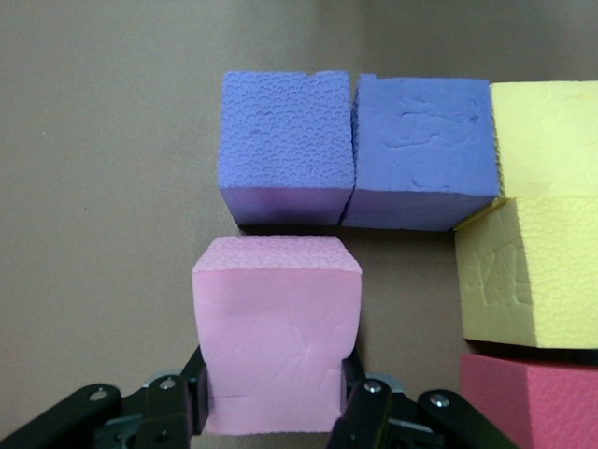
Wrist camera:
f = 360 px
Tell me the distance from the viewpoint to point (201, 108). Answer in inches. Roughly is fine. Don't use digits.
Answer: Nine inches
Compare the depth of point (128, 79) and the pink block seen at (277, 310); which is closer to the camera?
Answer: The pink block seen at (277, 310)
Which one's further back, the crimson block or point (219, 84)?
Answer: Point (219, 84)
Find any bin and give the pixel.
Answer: Not in this picture
